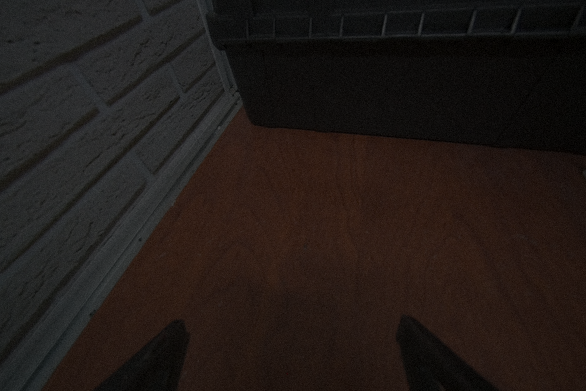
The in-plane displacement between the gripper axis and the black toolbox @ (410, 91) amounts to 10.4 cm right and 8.0 cm up.
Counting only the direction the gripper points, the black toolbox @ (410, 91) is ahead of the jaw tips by 15.6 cm.
